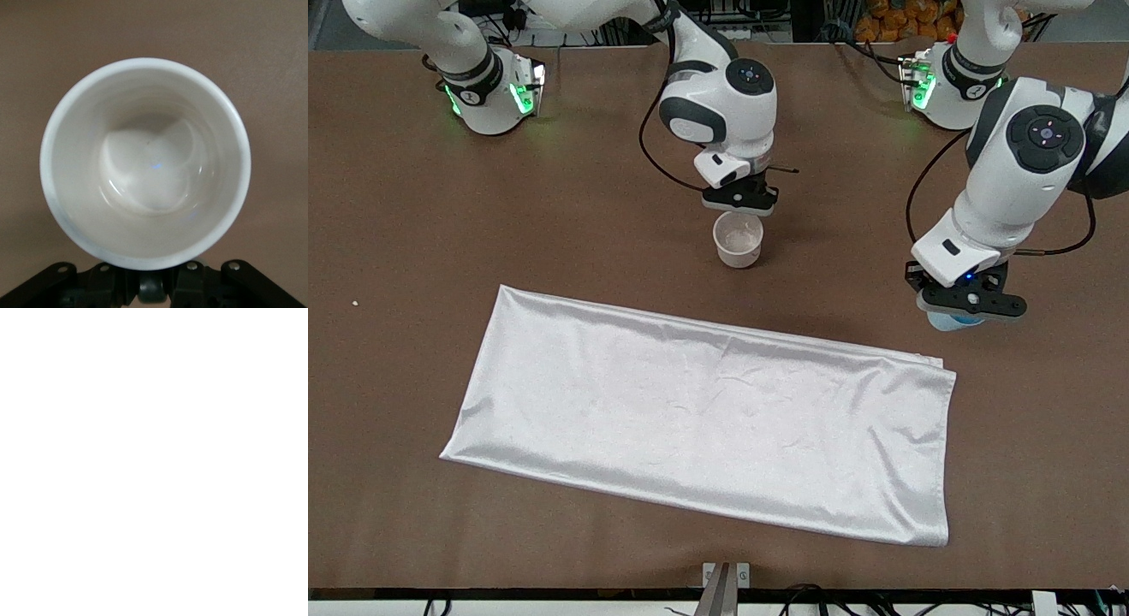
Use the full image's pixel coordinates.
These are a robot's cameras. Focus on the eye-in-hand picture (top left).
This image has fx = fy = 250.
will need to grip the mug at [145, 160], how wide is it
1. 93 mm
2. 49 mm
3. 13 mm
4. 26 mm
1.
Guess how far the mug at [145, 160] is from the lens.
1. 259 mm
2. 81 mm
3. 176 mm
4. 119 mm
3.
